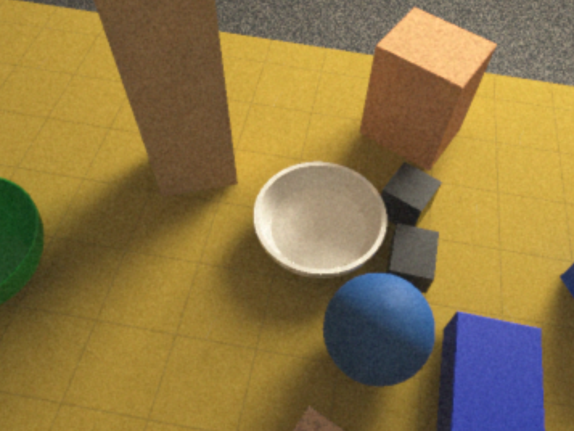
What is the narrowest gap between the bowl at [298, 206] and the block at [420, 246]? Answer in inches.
0.3
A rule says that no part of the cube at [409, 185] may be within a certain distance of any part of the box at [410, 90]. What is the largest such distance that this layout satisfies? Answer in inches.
1.2
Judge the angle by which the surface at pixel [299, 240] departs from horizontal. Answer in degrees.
0
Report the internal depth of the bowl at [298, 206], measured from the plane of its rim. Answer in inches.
0.7
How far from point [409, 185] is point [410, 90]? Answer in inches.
2.7
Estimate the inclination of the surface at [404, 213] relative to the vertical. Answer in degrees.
1
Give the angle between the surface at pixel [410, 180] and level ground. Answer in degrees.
0
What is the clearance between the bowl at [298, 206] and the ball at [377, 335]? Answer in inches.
0.6
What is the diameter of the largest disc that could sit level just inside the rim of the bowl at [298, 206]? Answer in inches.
3.4
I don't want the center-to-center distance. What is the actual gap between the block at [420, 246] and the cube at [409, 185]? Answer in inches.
0.3
